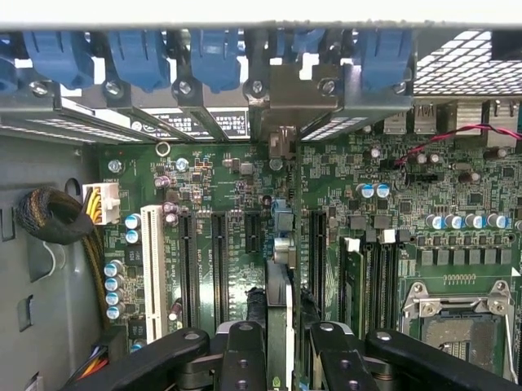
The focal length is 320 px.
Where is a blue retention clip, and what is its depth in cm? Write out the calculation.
Pixel: (213, 57)
Edges: (191, 61), (237, 60)
Size in the image = √((237 − 191)² + (61 − 60)²) = 46 px
Actual size ≈ 1.1 cm
Depth = focal length × actual size ÷ size in the image = 320 × 1.1 ÷ 46 = 7.7 cm
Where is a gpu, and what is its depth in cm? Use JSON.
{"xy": [279, 313], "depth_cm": 13.2}
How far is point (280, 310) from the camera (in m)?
0.132
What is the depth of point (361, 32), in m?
0.079
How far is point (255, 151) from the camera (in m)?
0.200
